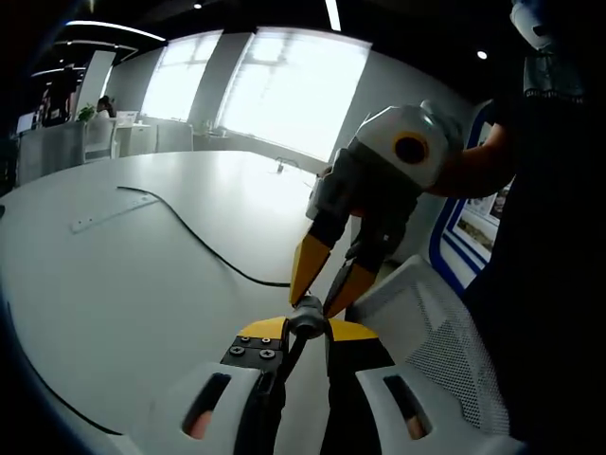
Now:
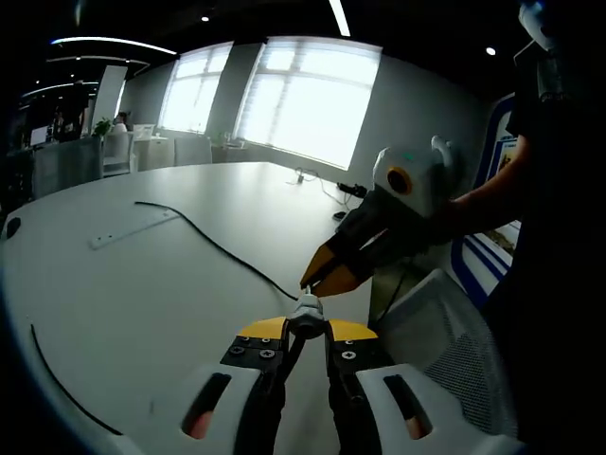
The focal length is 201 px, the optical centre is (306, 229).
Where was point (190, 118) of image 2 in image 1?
[173, 106]
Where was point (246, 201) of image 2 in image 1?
[225, 187]
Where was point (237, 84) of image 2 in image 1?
[222, 73]
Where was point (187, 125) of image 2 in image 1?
[170, 113]
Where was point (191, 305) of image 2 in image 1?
[168, 287]
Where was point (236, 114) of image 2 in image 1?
[219, 103]
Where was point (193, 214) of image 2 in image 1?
[172, 200]
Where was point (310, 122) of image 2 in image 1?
[292, 113]
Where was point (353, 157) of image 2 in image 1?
[334, 150]
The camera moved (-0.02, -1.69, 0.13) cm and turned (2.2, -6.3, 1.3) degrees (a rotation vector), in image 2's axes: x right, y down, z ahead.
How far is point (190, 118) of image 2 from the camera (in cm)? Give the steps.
In image 1: (173, 106)
Lens distortion: too large to triangulate
Estimated depth ≈ 296.1 cm
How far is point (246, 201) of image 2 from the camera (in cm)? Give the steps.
In image 1: (225, 187)
Lens distortion: small
With the camera's turn undone = (225, 187) rotated by (-2.2, 6.3, -1.3) degrees = (249, 198)
Disparity in x = 249 - 246 = 3 px, too small to triangulate
Estimated depth ≈ 78.8 cm
